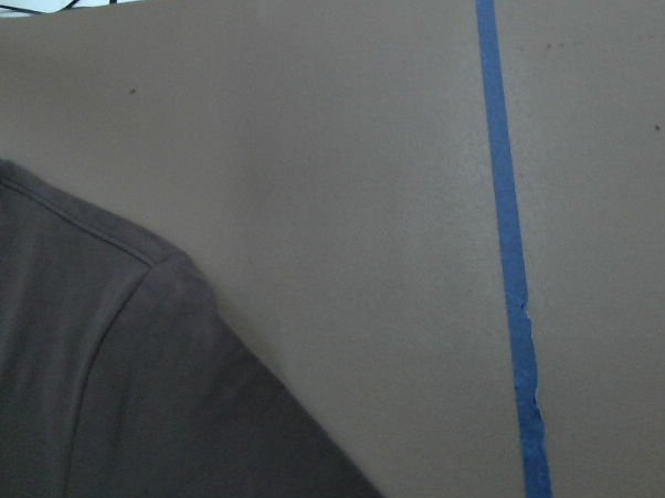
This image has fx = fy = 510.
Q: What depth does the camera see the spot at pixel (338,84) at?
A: Approx. 297 millimetres.
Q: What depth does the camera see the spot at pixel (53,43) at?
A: Approx. 351 millimetres.
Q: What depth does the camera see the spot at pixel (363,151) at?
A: Approx. 277 millimetres.
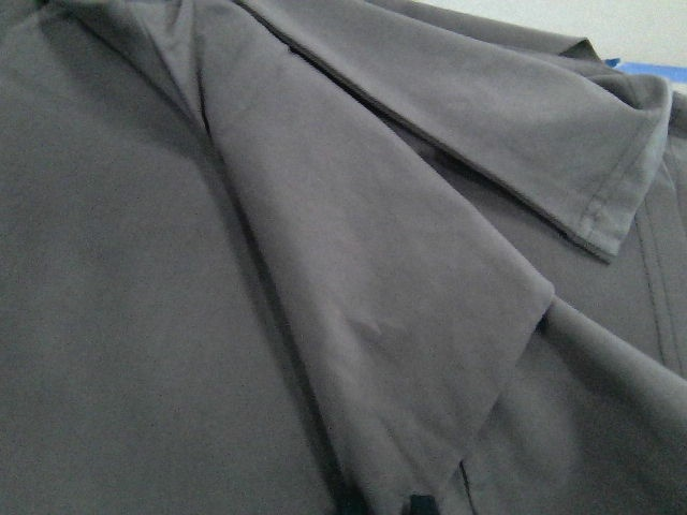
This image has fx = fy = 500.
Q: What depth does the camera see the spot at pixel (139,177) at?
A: Approx. 192 millimetres.
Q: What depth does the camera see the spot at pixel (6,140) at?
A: Approx. 189 millimetres.
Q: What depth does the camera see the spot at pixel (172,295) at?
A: Approx. 180 millimetres.
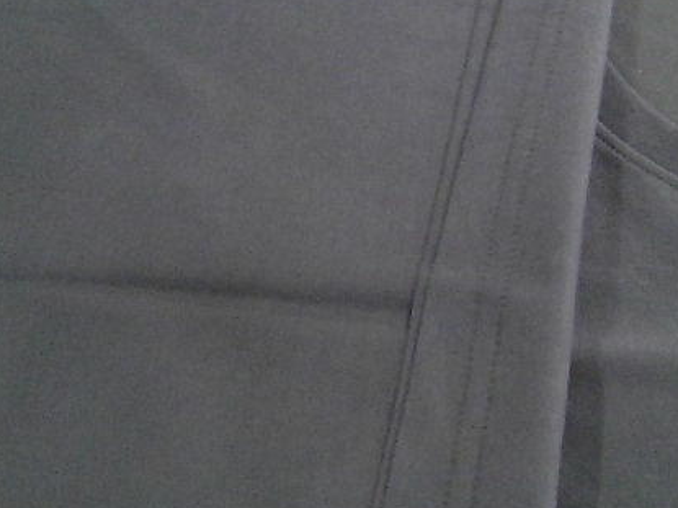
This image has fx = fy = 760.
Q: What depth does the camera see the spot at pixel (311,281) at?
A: Approx. 210 millimetres.
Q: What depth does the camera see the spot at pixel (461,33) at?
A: Approx. 247 millimetres.
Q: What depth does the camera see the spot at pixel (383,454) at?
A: Approx. 190 millimetres.
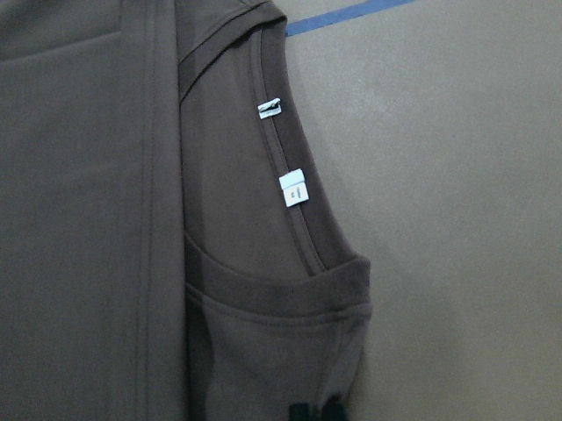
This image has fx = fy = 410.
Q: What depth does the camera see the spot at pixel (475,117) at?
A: Approx. 219 millimetres.
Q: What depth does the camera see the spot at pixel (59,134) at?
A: Approx. 258 millimetres.
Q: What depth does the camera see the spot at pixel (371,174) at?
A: Approx. 217 millimetres.
